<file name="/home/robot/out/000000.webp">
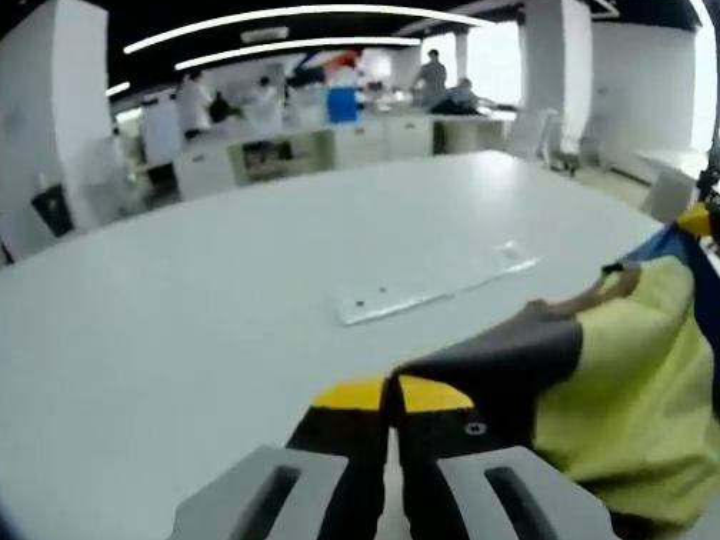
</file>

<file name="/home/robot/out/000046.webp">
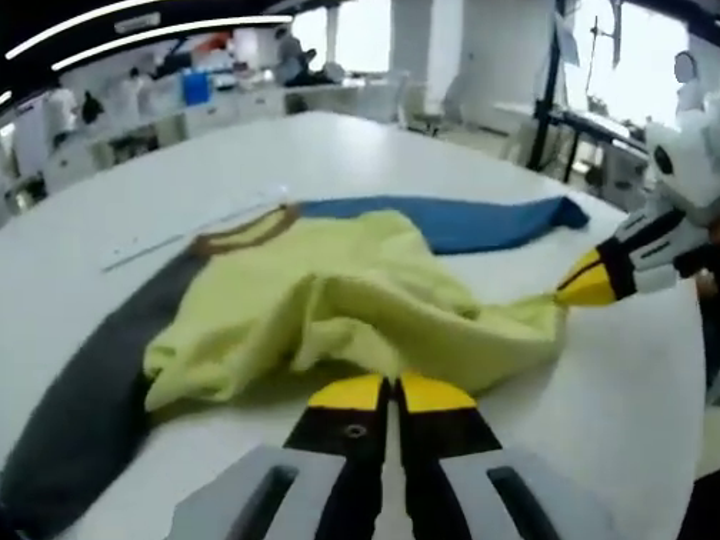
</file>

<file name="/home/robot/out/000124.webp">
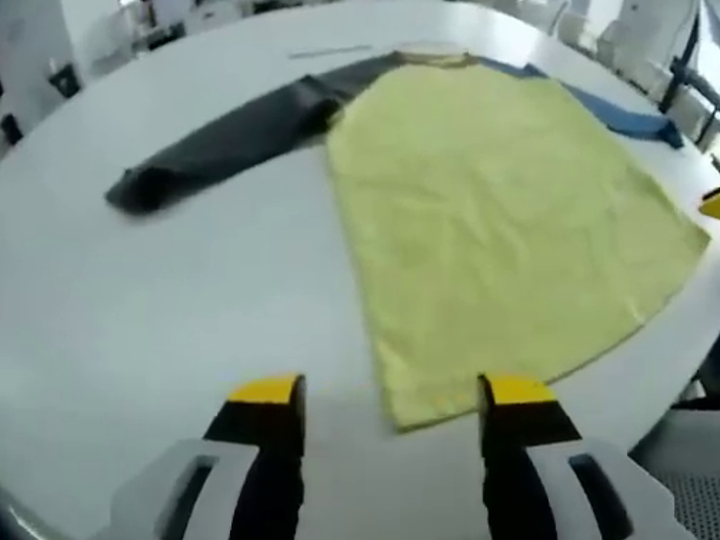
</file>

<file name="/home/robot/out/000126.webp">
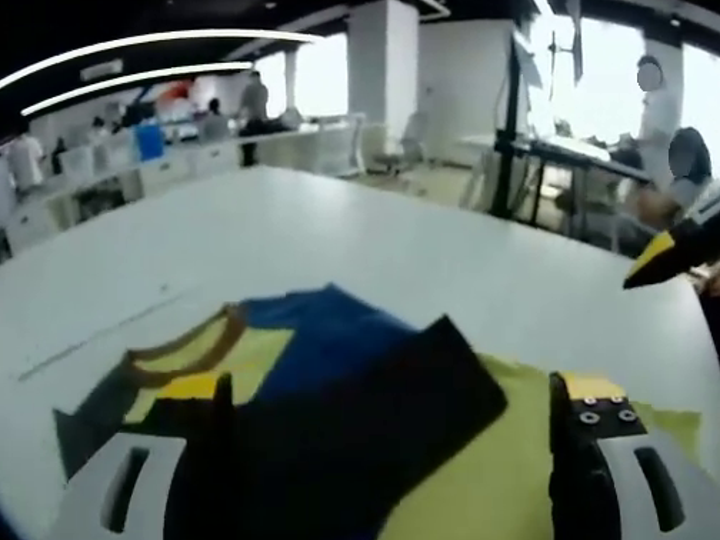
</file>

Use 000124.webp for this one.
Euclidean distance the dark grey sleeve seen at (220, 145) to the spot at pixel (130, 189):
9.5 cm
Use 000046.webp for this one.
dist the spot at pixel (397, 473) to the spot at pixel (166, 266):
29.9 cm
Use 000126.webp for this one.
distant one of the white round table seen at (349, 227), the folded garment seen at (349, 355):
the white round table
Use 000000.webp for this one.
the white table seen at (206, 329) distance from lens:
32.2 cm
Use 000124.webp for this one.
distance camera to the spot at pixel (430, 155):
22.5 cm
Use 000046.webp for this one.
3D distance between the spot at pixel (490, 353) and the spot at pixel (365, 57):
564.6 cm
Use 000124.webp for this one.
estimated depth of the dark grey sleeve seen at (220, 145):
24.5 cm
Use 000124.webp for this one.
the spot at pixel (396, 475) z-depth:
11.5 cm
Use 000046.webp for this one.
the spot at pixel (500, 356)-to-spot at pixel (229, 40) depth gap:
408.9 cm
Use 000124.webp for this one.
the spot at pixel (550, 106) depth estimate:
27.3 cm
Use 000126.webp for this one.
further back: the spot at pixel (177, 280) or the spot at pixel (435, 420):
the spot at pixel (177, 280)
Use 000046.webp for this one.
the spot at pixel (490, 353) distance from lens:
15.3 cm
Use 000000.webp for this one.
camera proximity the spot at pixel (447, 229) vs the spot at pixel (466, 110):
the spot at pixel (447, 229)
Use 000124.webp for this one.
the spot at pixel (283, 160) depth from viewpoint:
23.1 cm
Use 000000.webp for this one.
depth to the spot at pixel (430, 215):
53.5 cm
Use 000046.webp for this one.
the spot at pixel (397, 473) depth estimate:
14.3 cm
